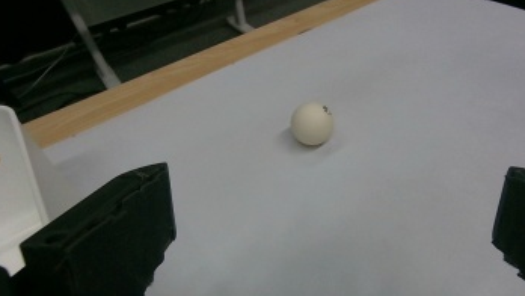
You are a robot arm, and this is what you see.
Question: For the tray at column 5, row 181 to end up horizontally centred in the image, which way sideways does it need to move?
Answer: right

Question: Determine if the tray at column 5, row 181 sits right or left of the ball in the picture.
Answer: left

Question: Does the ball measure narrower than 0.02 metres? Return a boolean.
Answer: false

